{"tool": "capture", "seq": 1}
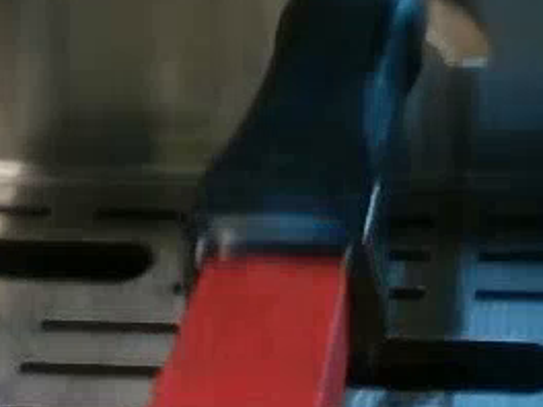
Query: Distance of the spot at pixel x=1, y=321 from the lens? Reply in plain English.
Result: Relative to the camera, the spot at pixel x=1, y=321 sits at a depth of 12.8 inches.
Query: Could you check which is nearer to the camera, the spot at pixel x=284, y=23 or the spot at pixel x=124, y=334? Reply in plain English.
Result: Of the two, the spot at pixel x=284, y=23 and the spot at pixel x=124, y=334, the one nearest the camera is the spot at pixel x=284, y=23.
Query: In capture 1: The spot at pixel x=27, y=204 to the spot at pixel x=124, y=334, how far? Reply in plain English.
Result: As the crow flies, the spot at pixel x=27, y=204 to the spot at pixel x=124, y=334 is 2.7 inches.
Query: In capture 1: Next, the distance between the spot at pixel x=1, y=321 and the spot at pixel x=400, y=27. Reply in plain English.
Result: The spot at pixel x=1, y=321 and the spot at pixel x=400, y=27 sit about 6.1 inches from each other.
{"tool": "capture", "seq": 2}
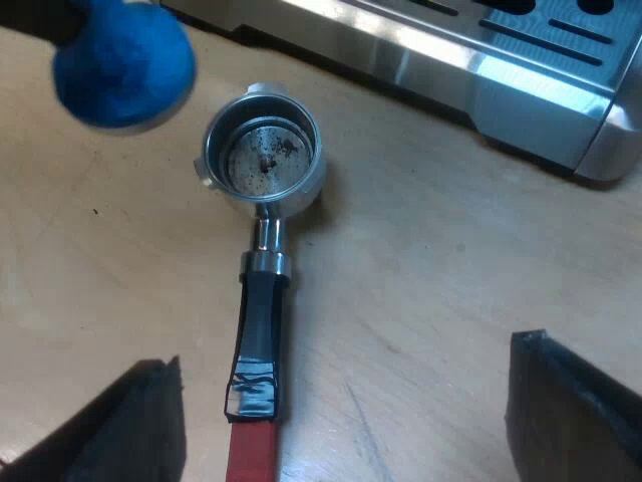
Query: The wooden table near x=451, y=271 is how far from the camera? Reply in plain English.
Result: The depth of the wooden table near x=451, y=271 is 13.2 inches.
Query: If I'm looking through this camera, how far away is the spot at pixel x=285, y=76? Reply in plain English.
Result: As far as I can tell, the spot at pixel x=285, y=76 is 15.6 inches from the camera.
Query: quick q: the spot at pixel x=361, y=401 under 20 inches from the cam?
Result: Yep
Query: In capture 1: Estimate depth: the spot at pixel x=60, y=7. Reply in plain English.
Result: The camera sees the spot at pixel x=60, y=7 at a depth of 13.6 inches.
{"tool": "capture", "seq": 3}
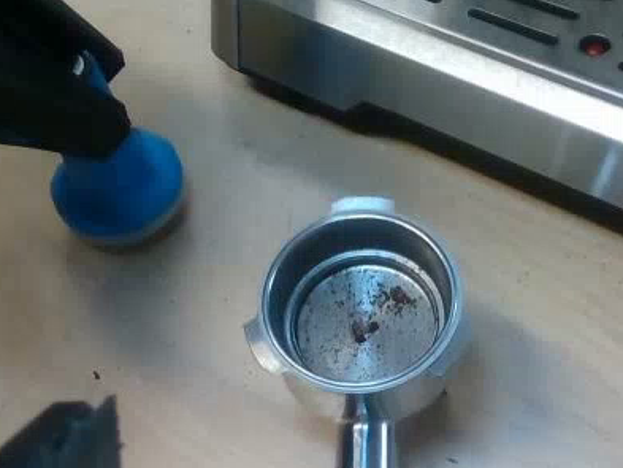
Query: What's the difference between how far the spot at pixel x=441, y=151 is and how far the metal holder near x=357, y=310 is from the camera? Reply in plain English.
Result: The spot at pixel x=441, y=151 sits deeper in the scene than the metal holder near x=357, y=310, by 3.9 inches.
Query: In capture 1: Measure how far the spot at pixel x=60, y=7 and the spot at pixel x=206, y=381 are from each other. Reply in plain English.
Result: A string stretched from the spot at pixel x=60, y=7 to the spot at pixel x=206, y=381 would measure 8.5 inches.
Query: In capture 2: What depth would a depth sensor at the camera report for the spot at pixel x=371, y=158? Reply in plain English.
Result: Along the camera's viewing axis, the spot at pixel x=371, y=158 is 14.5 inches out.
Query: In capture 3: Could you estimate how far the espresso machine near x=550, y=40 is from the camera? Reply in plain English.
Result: From where the picture was taken, the espresso machine near x=550, y=40 is about 13.7 inches away.
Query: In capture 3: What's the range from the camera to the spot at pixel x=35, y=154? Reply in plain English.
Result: The spot at pixel x=35, y=154 lies at roughly 16.8 inches from the camera.
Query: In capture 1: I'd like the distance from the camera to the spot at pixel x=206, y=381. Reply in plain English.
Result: From where the picture was taken, the spot at pixel x=206, y=381 is about 5.9 inches away.
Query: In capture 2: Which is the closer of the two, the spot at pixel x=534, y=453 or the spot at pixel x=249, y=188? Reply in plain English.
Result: Of the spot at pixel x=534, y=453 and the spot at pixel x=249, y=188, the camera is closer to the spot at pixel x=534, y=453.
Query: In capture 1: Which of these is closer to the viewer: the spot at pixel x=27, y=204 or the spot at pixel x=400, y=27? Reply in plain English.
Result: Between the spot at pixel x=27, y=204 and the spot at pixel x=400, y=27, the one more in the foreground is the spot at pixel x=400, y=27.
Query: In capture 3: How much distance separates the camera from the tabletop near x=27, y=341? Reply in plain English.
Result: The tabletop near x=27, y=341 is at a depth of 14.4 inches.
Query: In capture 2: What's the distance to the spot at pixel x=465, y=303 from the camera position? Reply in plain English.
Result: The image puts the spot at pixel x=465, y=303 at a depth of 12.9 inches.
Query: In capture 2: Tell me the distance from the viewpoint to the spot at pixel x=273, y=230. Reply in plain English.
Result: The spot at pixel x=273, y=230 is at a depth of 12.4 inches.
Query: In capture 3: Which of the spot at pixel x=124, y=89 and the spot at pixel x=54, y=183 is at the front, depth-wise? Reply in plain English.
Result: The nearer to the camera, of the spot at pixel x=124, y=89 and the spot at pixel x=54, y=183, is the spot at pixel x=54, y=183.
